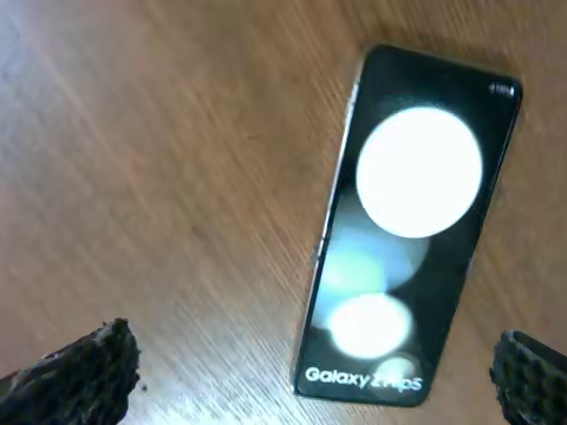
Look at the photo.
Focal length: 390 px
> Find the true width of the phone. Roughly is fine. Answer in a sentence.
The true width of the phone is 8cm.
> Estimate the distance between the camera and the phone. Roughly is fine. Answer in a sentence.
The distance from the camera to the phone comes out to 17cm.
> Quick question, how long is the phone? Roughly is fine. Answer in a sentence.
Taking its longest dimension, the phone measures about 18cm.
